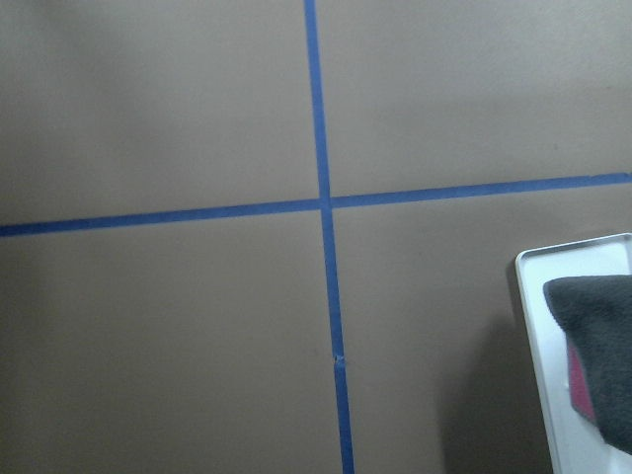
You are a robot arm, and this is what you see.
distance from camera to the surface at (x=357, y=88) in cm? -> roughly 40.6 centimeters
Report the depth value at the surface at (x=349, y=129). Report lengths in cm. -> roughly 40.4 centimeters
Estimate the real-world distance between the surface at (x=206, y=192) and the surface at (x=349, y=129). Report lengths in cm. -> roughly 13.6 centimeters
